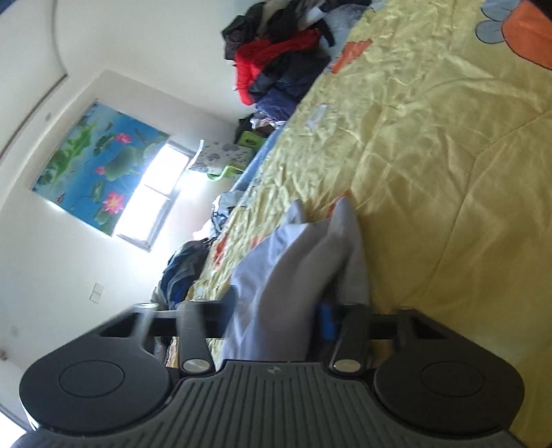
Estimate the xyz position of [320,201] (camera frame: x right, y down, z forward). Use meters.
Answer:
(0.051, -0.031, 0.269)

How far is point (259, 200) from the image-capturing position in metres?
0.539

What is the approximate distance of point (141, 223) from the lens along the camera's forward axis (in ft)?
7.347

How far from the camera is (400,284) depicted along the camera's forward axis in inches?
5.04

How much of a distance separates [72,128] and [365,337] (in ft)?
10.435

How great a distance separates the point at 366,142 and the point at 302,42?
1381 mm

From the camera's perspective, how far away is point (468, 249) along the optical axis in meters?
0.094

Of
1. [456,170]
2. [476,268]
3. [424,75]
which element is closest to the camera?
[476,268]

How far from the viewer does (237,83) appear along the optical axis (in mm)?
1494

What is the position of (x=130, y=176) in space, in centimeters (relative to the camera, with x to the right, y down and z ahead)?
(-140.5, -53.1, 223.8)

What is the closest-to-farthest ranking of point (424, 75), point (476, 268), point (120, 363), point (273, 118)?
point (120, 363) < point (476, 268) < point (424, 75) < point (273, 118)

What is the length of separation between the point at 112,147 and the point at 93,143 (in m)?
0.246

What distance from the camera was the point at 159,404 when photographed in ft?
0.134

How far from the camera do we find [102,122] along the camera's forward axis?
2188mm

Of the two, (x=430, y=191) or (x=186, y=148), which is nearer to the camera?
(x=430, y=191)

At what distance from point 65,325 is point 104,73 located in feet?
9.594

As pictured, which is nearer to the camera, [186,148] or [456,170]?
[456,170]

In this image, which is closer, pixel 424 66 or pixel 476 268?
pixel 476 268

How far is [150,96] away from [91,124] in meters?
0.773

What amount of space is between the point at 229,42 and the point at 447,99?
168.1 centimetres

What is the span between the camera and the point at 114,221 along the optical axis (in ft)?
6.899

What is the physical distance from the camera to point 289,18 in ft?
3.700

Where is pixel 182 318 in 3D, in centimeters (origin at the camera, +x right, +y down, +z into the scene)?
(-3.1, 3.1, 8.2)
